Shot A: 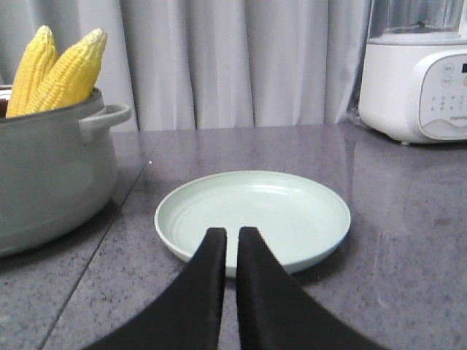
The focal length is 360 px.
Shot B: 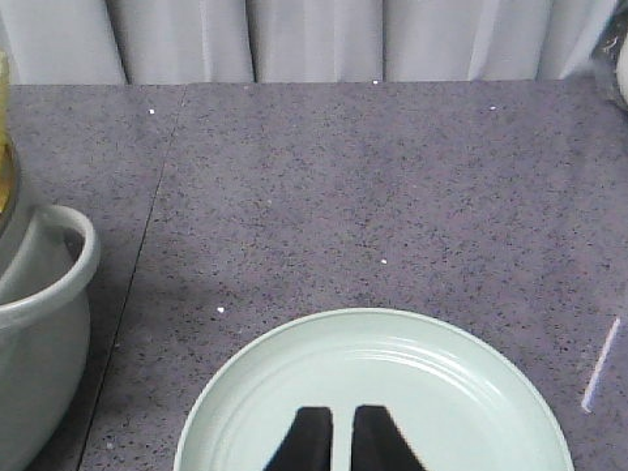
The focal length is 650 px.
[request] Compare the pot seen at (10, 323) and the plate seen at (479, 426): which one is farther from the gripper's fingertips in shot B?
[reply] plate
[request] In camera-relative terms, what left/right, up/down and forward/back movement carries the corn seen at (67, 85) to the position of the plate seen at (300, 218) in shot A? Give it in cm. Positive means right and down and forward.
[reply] (+24.2, +13.9, +2.0)
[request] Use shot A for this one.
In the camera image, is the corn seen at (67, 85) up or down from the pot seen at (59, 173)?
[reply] up
